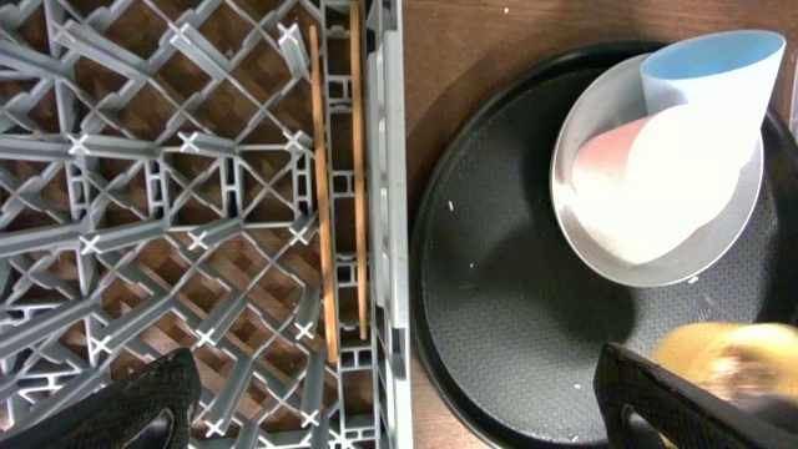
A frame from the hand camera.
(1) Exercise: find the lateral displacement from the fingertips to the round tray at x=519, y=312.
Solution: Roughly 10.1 centimeters right for the round tray at x=519, y=312.
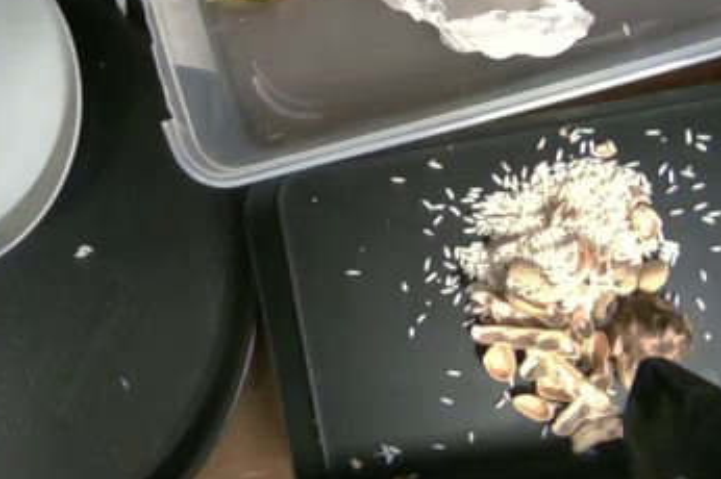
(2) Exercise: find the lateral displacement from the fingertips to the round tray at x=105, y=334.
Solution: Roughly 10.3 centimeters left for the round tray at x=105, y=334.
